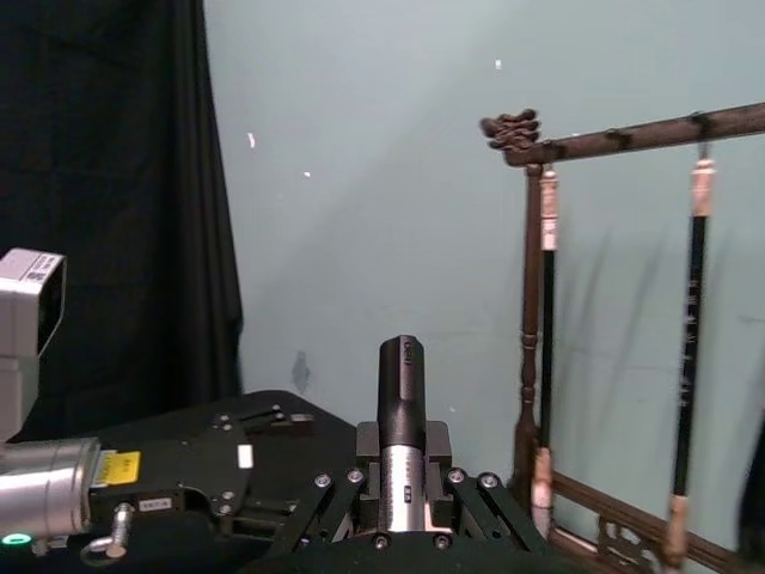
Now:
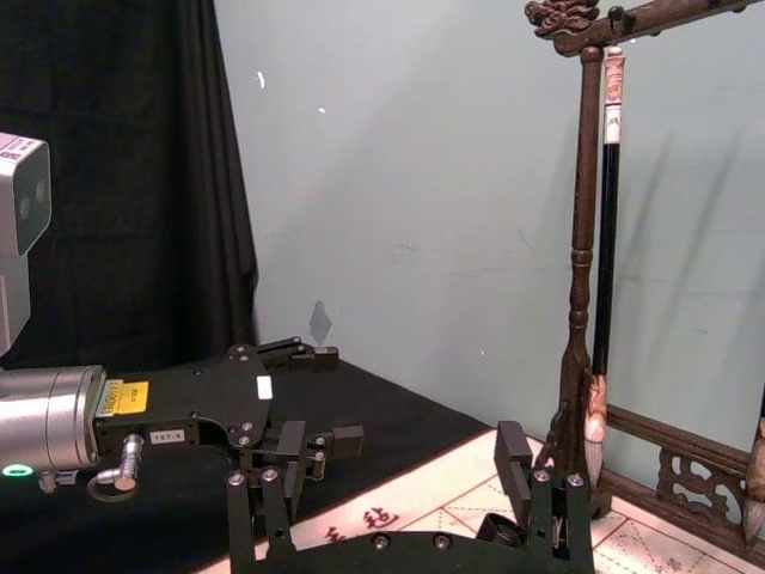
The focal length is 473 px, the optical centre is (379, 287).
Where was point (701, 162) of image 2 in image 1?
[635, 253]
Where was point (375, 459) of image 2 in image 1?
hidden
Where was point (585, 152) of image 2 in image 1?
[530, 249]
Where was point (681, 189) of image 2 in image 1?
[620, 275]
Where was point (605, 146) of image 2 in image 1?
[544, 251]
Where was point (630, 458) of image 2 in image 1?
[583, 516]
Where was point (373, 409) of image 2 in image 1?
[350, 462]
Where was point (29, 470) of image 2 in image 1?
[27, 538]
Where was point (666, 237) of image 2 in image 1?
[609, 316]
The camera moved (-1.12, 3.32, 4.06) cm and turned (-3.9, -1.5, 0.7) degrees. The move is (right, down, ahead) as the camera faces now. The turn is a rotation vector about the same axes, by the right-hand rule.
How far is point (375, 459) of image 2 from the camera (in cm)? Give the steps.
Match in image 1: hidden, so can't triangulate
Depth: about 44.8 cm
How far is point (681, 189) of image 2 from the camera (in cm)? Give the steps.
Match in image 1: (620, 275)
Lens distortion: small
Without the rotation = (620, 275) rotated by (3.9, 1.5, -0.7) degrees = (637, 239)
Disparity in y = 239 - 189 = 50 px
Pixels from centre = 239 - 287 = -48 px
Depth = (focal length * move down - pixels from centre * move ahead) / disparity = (473 * 3.32 - (-48) * 4.06) / 50 = (1570.36 - (-194.88)) / 50 = 1765.24 / 50 = 35.3 cm
